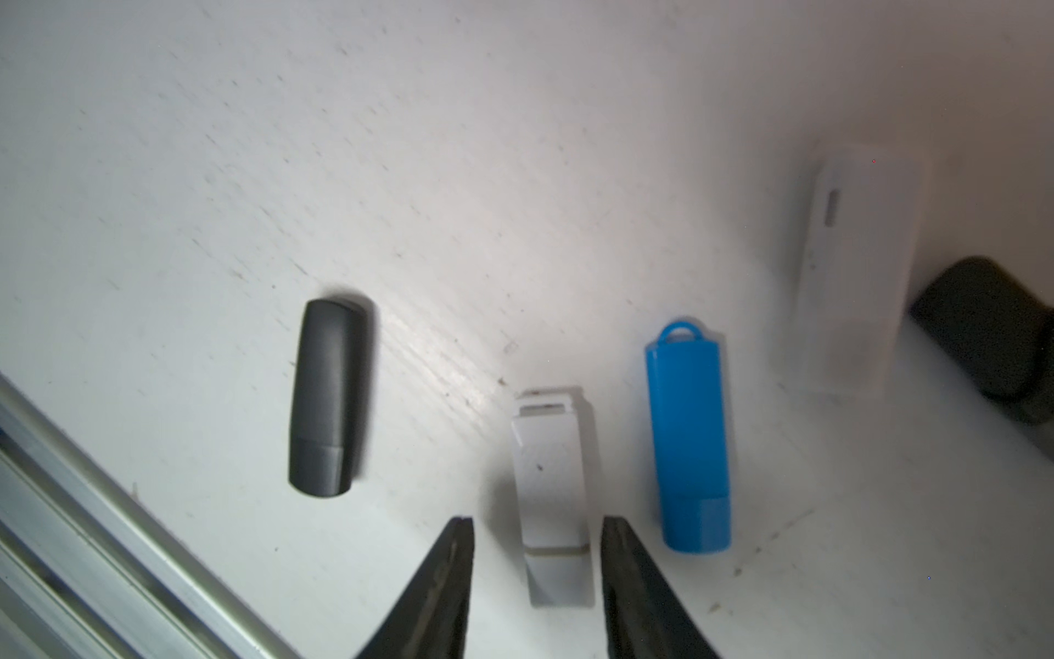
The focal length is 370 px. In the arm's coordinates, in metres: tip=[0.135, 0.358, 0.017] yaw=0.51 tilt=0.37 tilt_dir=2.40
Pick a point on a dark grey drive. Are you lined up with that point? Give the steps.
Dark grey drive: at (331, 397)
Spot straight below the gripper: (529, 528)
Gap right in the image ~ -0.053 m
Gap up in the image ~ 0.032 m
Image right, in the arm's axes = (cos(yaw), sin(yaw)) = (cos(0.51), sin(0.51)) = (0.873, 0.488)
Image up, in the arm's axes = (-sin(yaw), cos(yaw)) = (-0.488, 0.873)
Move = gap right * image right + gap up * image up = -0.053 * (0.873, 0.488) + 0.032 * (-0.488, 0.873) = (-0.062, 0.002) m
New position = tip + move = (0.135, 0.358) + (-0.062, 0.002) = (0.073, 0.360) m
Distance to move = sqrt((-0.062)**2 + 0.002**2) = 0.062 m
Lined up (within 0.02 m)? 0.062 >= 0.02, so no
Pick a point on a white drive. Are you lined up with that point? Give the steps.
White drive: at (556, 496)
Spot straight below the gripper: (529, 528)
Gap right in the image ~ 0.006 m
Gap up in the image ~ 0.009 m
Image right, in the arm's axes = (cos(yaw), sin(yaw)) = (cos(0.51), sin(0.51)) = (0.873, 0.488)
Image up, in the arm's axes = (-sin(yaw), cos(yaw)) = (-0.488, 0.873)
Move = gap right * image right + gap up * image up = 0.006 * (0.873, 0.488) + 0.009 * (-0.488, 0.873) = (0.001, 0.011) m
New position = tip + move = (0.135, 0.358) + (0.001, 0.011) = (0.136, 0.369) m
Distance to move = sqrt(0.001**2 + 0.011**2) = 0.011 m
Lined up (within 0.02 m)? 0.011 < 0.02, so yes
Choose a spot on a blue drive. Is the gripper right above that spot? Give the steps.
Blue drive: at (689, 439)
Spot straight below the gripper: (529, 528)
Gap right in the image ~ 0.039 m
Gap up in the image ~ 0.026 m
Image right, in the arm's axes = (cos(yaw), sin(yaw)) = (cos(0.51), sin(0.51)) = (0.873, 0.488)
Image up, in the arm's axes = (-sin(yaw), cos(yaw)) = (-0.488, 0.873)
Move = gap right * image right + gap up * image up = 0.039 * (0.873, 0.488) + 0.026 * (-0.488, 0.873) = (0.021, 0.042) m
New position = tip + move = (0.135, 0.358) + (0.021, 0.042) = (0.156, 0.400) m
Distance to move = sqrt(0.021**2 + 0.042**2) = 0.047 m
Lined up (within 0.02 m)? 0.047 >= 0.02, so no
